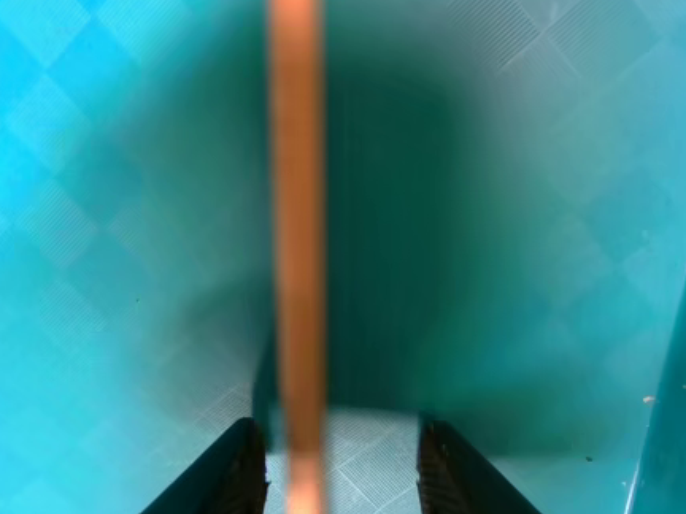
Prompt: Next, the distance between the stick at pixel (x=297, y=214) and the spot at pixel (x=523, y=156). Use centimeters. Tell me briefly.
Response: 3.8 centimeters

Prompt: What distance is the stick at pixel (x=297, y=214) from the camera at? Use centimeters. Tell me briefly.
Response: Roughly 8.8 centimeters from the viewpoint.

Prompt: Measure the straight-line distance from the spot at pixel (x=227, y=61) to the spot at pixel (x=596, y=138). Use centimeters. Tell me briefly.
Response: 6.0 centimeters

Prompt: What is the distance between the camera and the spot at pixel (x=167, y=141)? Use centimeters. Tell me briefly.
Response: 8.7 centimeters, roughly.

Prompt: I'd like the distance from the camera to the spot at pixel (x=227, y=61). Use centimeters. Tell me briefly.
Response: It's roughly 8.3 centimeters from the lens.

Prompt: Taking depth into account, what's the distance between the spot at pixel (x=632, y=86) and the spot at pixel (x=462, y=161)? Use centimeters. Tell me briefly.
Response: Somewhere around 2.8 centimeters.

